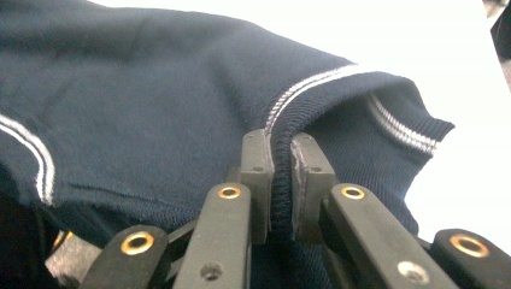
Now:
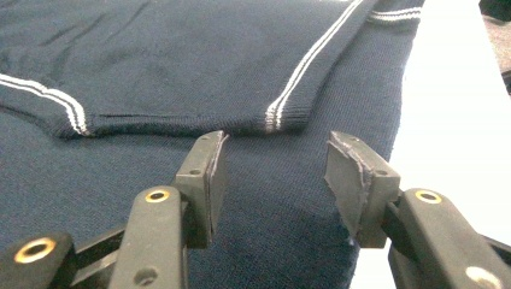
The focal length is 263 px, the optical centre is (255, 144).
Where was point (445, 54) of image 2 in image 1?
[465, 73]
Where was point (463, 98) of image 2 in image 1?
[480, 106]
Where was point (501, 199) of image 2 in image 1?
[509, 178]
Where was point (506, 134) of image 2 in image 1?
out of view
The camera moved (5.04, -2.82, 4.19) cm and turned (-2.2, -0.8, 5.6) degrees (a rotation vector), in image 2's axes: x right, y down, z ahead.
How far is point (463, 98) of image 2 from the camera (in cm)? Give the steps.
Match in image 1: (480, 106)
Lens distortion: small
With the camera's turn undone = (480, 106) rotated by (2.2, 0.8, -5.6) degrees = (483, 73)
Disparity in y = 73 − 98 = -25 px
Pixels from centre = 73 − 144 = -71 px
Depth = (focal length × move down − pixels from centre × move ahead) / disparity = (263 × (-2.82) − (-71) × 4.19) / (-25) = (-741.66 − (-297.49)) / (-25) = -444.17 / (-25) = 17.8 cm
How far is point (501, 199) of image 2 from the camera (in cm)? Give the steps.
Match in image 1: (509, 178)
Lens distortion: small
With the camera's turn undone = (509, 178) rotated by (2.2, 0.8, -5.6) degrees = (517, 143)
Disparity in y = 143 − 199 = -56 px
Pixels from centre = 143 − 144 = -1 px
Depth = (focal length × move down − pixels from centre × move ahead) / disparity = (263 × (-2.82) − (-1) × 4.19) / (-56) = (-741.66 − (-4.19)) / (-56) = -737.47 / (-56) = 13.2 cm
